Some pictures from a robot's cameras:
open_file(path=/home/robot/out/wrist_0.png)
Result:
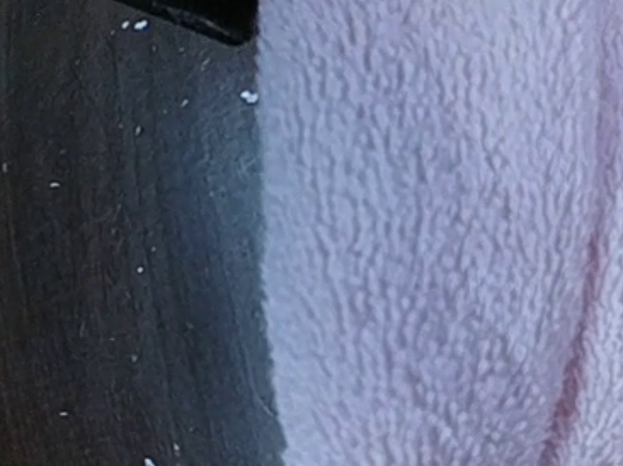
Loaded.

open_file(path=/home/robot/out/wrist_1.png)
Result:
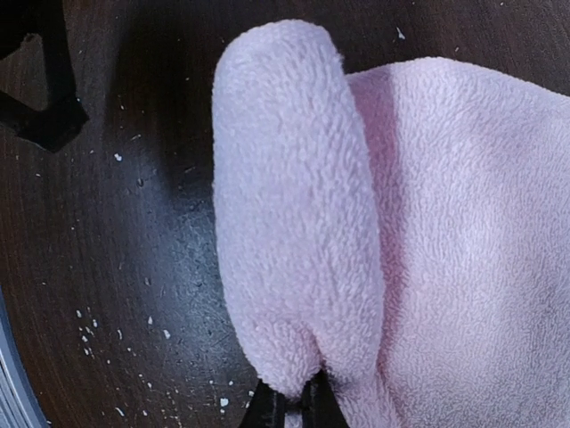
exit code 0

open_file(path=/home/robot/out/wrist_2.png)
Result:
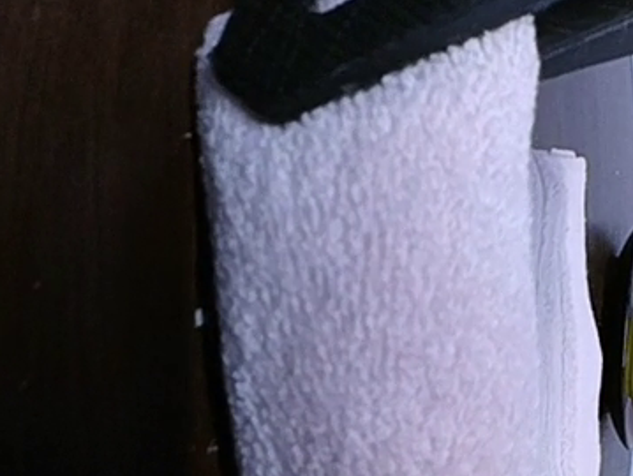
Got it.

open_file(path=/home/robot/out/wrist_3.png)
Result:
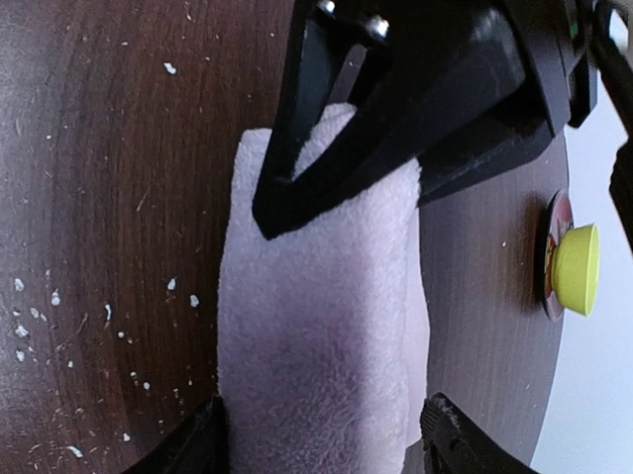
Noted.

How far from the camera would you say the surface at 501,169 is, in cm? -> Around 8.3 centimetres.
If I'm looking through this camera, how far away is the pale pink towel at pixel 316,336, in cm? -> Around 8.0 centimetres.
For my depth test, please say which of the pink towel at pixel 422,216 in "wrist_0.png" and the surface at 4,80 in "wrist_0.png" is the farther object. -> The surface at 4,80 in "wrist_0.png".
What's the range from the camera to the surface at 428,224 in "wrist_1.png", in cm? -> Around 9.0 centimetres.
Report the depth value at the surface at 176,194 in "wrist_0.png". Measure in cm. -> Around 13.3 centimetres.
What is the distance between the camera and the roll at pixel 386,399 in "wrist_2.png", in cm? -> Around 7.6 centimetres.
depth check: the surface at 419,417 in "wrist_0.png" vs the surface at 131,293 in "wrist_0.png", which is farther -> The surface at 131,293 in "wrist_0.png".
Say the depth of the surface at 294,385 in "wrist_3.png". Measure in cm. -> Around 8.1 centimetres.
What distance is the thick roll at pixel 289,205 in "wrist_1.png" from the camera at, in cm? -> Around 6.5 centimetres.
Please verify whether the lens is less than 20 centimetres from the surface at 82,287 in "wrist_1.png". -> Yes.
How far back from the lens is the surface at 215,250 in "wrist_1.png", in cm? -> Around 11.3 centimetres.
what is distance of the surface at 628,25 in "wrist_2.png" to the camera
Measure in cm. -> Around 8.6 centimetres.
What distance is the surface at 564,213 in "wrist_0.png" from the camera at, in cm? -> Around 6.1 centimetres.
